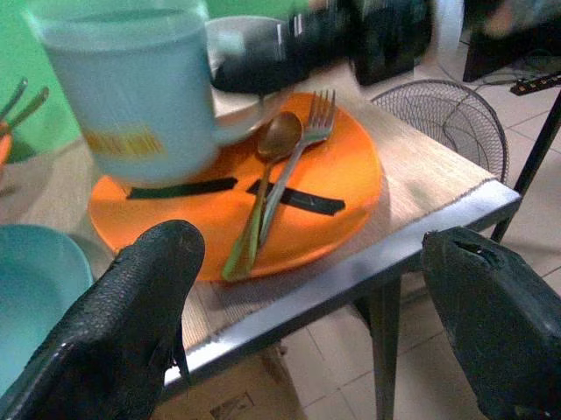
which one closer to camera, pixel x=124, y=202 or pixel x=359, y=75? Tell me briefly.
Pixel x=359, y=75.
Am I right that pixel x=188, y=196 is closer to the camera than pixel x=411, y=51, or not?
no
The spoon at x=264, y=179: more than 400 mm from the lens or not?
no
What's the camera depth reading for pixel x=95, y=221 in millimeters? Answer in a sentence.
It's about 261 mm away.
